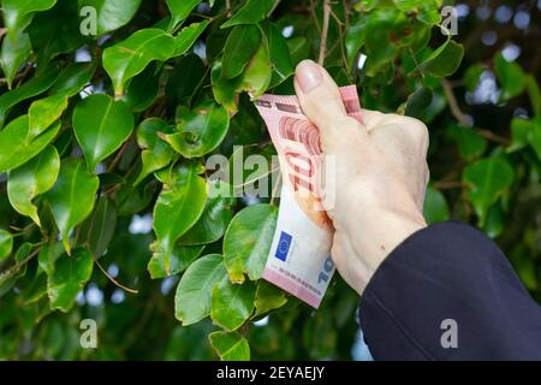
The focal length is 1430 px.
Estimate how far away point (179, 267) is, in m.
0.910
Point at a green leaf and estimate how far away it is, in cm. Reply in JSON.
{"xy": [177, 208], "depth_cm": 88.6}
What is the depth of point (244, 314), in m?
0.889
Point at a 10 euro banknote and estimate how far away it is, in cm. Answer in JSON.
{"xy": [301, 199], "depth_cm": 86.8}
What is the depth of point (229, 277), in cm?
88.8
